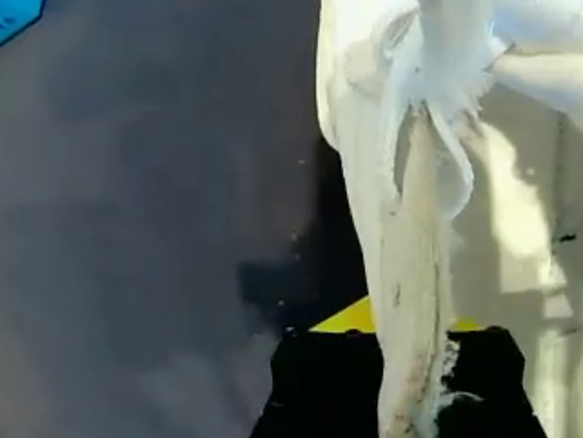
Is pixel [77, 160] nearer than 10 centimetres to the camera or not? No
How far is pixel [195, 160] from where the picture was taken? Pixel [195, 160] sits about 17.9 centimetres away.
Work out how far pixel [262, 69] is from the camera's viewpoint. Pixel [262, 69] sits about 16.9 centimetres away.
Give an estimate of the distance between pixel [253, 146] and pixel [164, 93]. Around 6.0 centimetres, point to point.
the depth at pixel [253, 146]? Looks like 17.1 centimetres.
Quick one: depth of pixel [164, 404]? Estimated at 19.0 centimetres.
